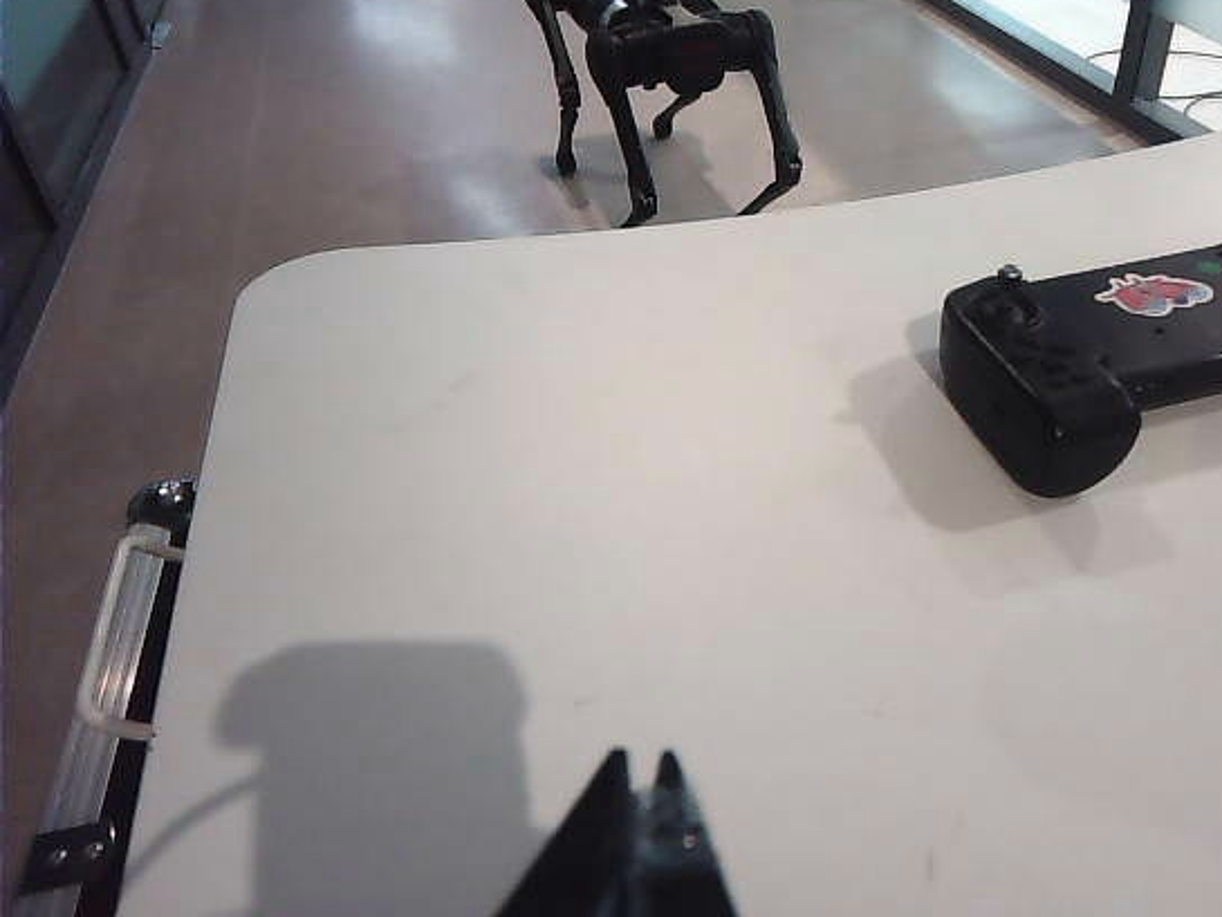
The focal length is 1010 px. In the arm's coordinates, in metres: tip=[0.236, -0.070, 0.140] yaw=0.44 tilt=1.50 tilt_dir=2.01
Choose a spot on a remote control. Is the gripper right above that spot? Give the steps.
Remote control: pixel (1189, 337)
Spot straight below the gripper: below the picture
Error right in the picture ≈ 0.186 m
Error up in the picture ≈ 0.310 m
Picture right, in the arm's axes = (cos(yaw), sin(yaw)) = (cos(0.44), sin(0.44)) = (0.905, 0.426)
Picture up, in the arm's axes = (-sin(yaw), cos(yaw)) = (-0.426, 0.905)
Move = error right × picture right + error up × picture up = 0.186 × (0.905, 0.426) + 0.310 × (-0.426, 0.905) = (0.036, 0.360) m
New position = tip + move = (0.236, -0.070) + (0.036, 0.360) = (0.272, 0.290) m
Length of the move = √(0.036² + 0.360²) = 0.362 m
Lined up (within 0.02 m)? 0.362 ≥ 0.02, so no
